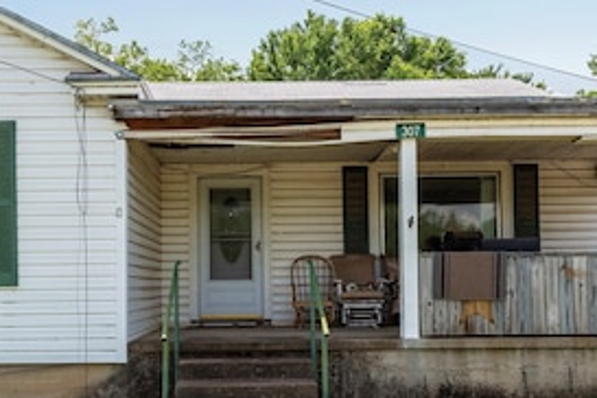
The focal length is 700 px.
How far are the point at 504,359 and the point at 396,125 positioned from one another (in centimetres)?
246

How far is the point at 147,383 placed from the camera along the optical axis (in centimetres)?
657

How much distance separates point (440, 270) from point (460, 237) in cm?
188

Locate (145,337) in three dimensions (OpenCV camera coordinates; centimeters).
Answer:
(-163, 148, 721)

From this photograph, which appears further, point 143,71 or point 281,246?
point 143,71

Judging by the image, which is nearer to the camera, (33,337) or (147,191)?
(33,337)

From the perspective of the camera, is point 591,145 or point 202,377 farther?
point 591,145

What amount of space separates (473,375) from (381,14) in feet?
70.4

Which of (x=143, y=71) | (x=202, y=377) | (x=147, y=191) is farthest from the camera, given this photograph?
(x=143, y=71)

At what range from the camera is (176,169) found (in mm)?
9148

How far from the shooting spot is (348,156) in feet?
29.2

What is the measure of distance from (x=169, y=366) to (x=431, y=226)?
4312 millimetres

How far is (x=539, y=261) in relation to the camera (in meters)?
6.90

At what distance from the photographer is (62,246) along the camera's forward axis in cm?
657

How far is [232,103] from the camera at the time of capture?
6644mm

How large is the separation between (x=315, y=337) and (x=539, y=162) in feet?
14.9

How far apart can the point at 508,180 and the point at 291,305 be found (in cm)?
332

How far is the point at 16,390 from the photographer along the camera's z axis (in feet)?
21.0

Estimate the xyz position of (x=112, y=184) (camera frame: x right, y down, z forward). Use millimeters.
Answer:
(-1805, -132, 6660)

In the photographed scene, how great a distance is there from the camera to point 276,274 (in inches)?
360

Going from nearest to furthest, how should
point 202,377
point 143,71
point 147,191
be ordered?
point 202,377
point 147,191
point 143,71

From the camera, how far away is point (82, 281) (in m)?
6.56

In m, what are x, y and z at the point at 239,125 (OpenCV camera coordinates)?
(-0.59, -0.70, 6.85)
